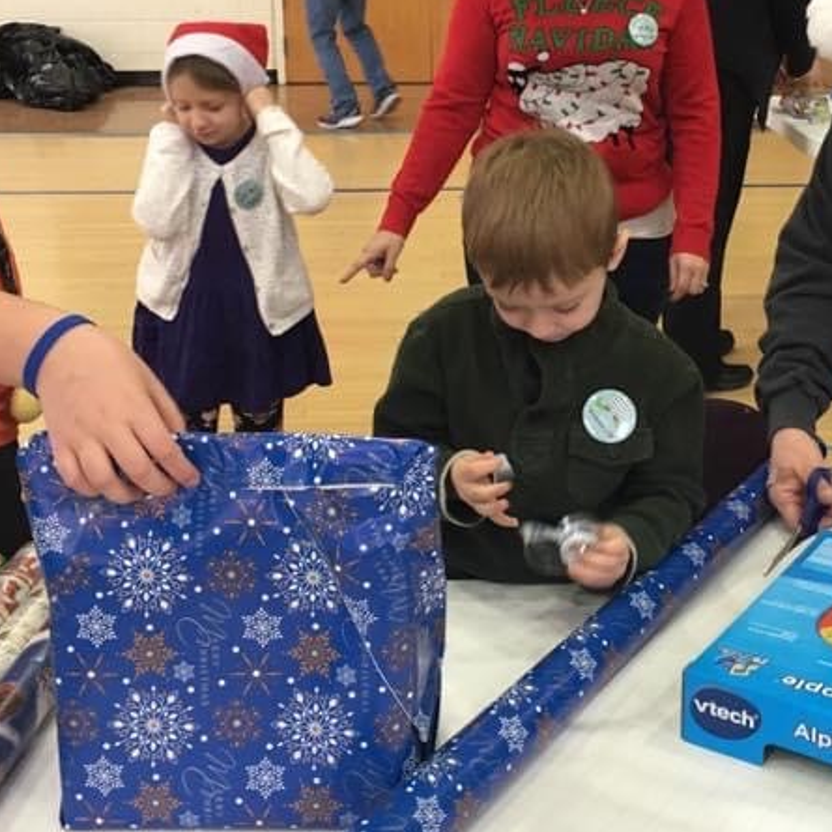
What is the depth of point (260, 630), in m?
0.966
